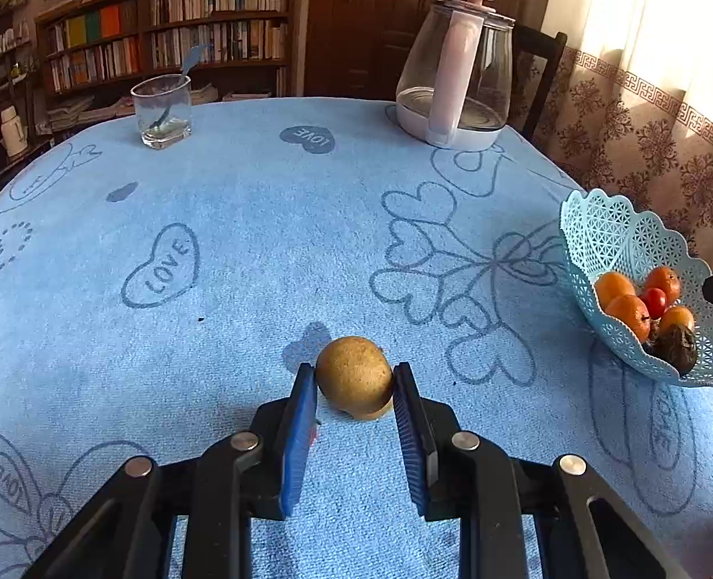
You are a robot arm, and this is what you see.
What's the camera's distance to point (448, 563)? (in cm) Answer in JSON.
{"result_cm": 12.6}

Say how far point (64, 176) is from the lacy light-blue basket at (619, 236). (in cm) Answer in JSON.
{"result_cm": 61.5}

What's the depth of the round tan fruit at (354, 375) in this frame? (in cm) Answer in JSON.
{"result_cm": 10.7}

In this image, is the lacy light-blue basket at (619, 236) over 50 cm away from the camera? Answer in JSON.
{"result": false}

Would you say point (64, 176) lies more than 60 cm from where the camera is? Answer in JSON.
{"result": false}

